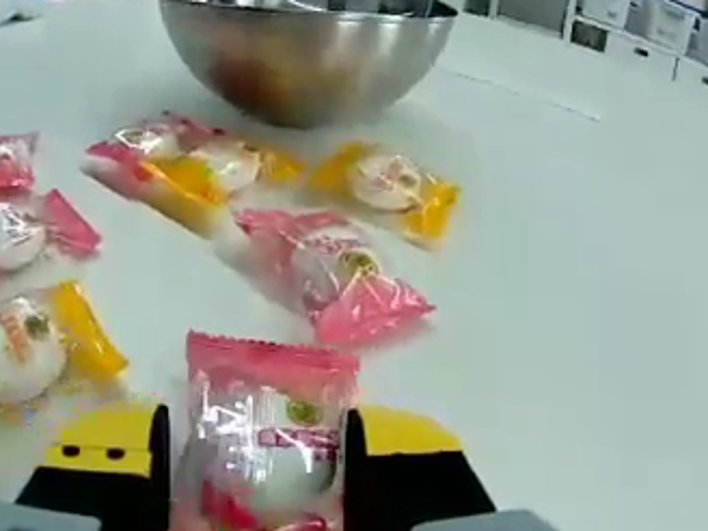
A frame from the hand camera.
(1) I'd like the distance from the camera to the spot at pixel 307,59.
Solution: 209 millimeters
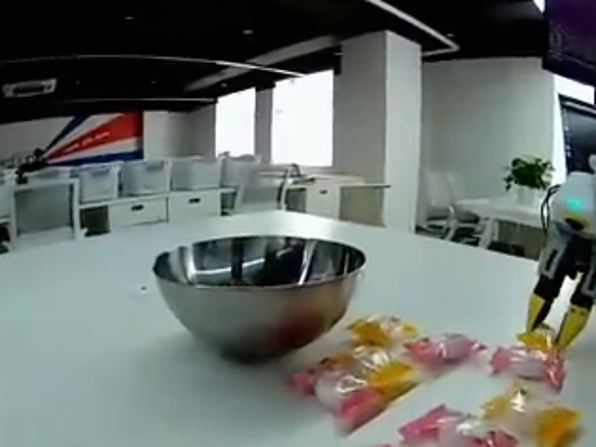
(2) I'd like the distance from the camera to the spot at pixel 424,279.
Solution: 613 millimeters
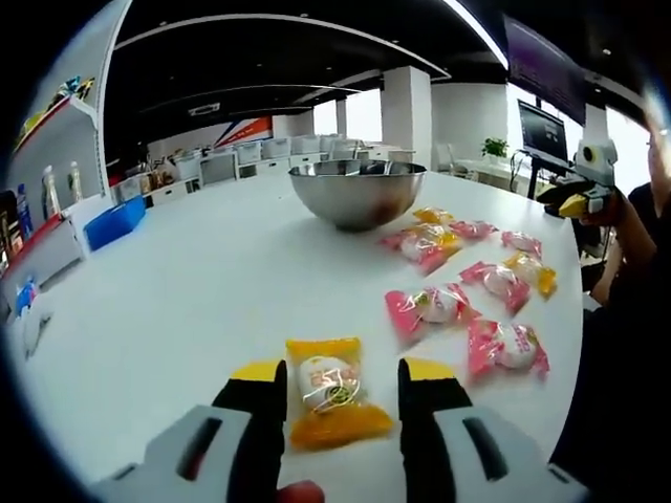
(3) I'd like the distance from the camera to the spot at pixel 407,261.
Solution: 239 millimeters
